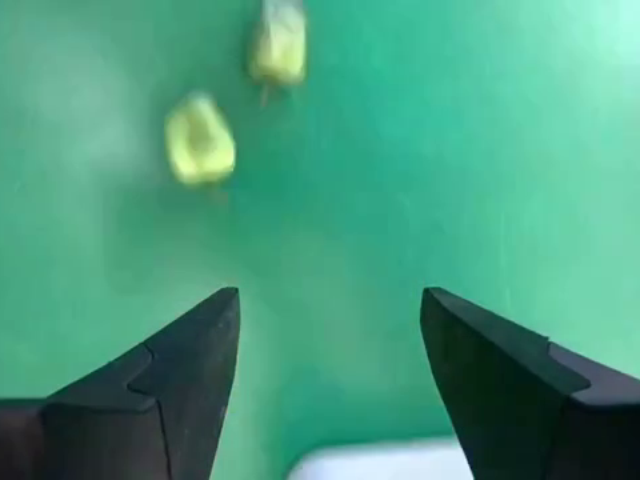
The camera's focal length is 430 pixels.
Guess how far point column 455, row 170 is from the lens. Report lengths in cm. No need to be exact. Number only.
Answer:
25
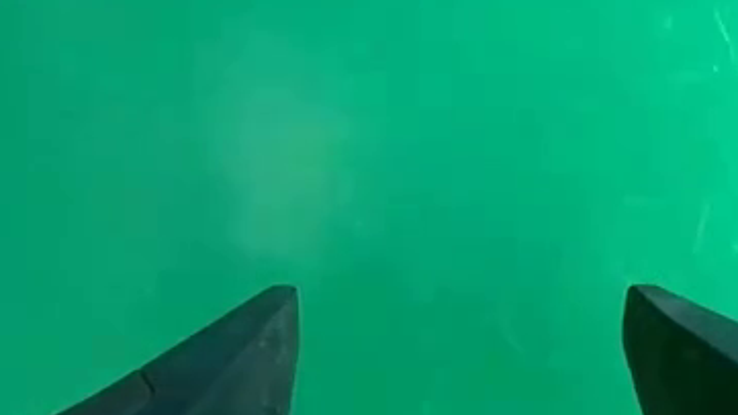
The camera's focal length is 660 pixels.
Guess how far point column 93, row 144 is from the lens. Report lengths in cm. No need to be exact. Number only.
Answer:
18
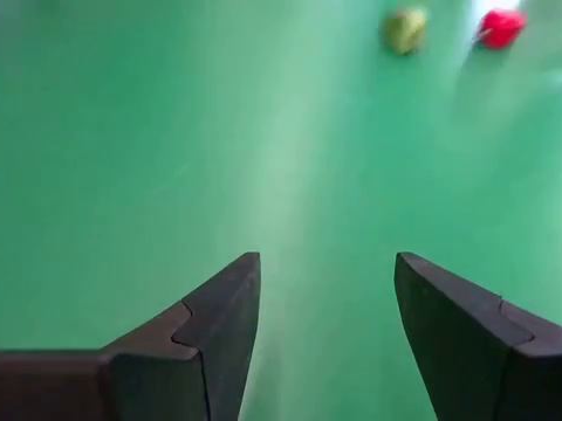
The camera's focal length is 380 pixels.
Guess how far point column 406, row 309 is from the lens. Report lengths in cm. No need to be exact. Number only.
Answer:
10
